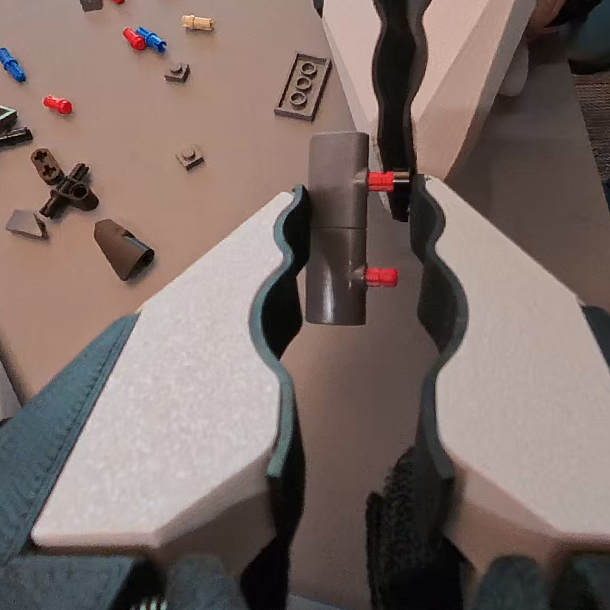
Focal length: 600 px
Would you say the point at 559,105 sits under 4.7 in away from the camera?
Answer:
no
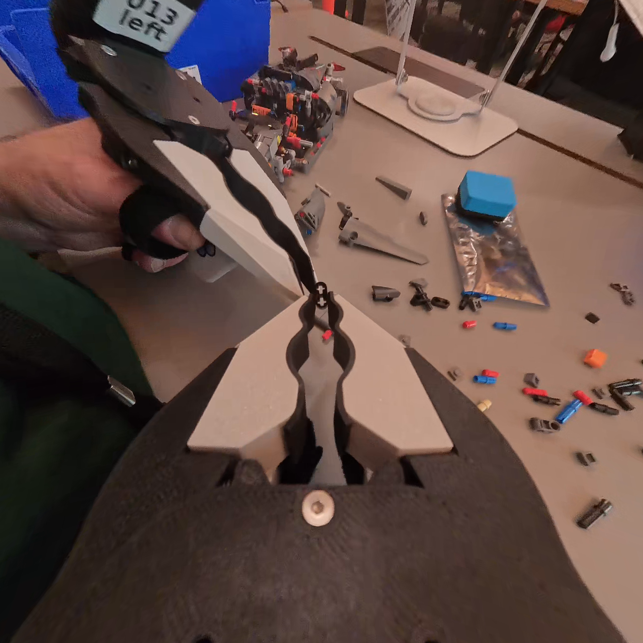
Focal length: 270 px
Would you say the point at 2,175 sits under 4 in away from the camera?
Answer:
no
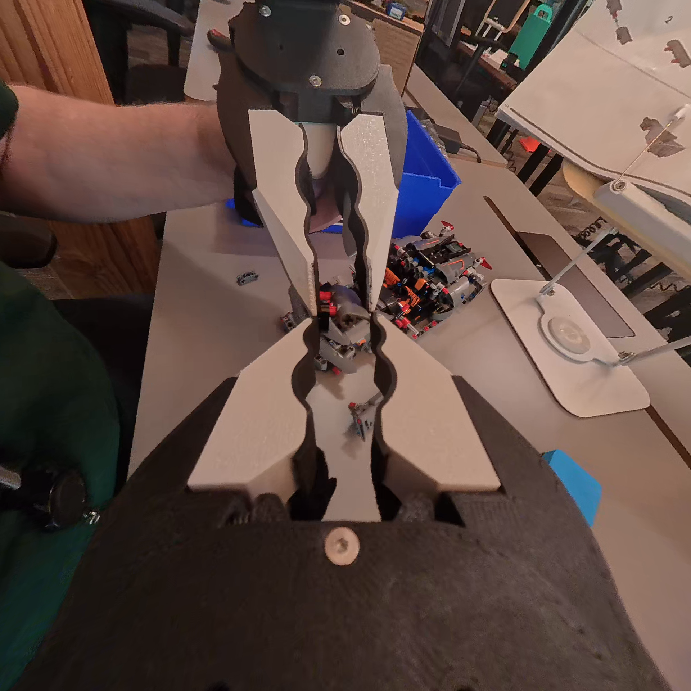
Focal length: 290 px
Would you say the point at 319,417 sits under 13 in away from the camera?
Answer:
yes
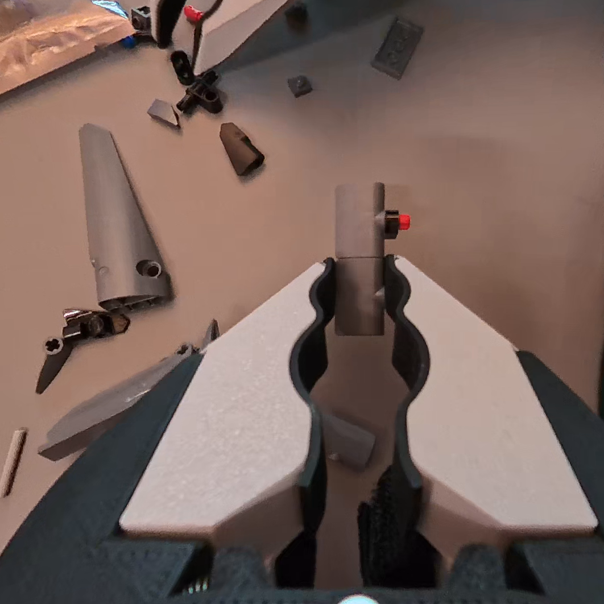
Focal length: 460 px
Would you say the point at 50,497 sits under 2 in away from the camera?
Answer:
no
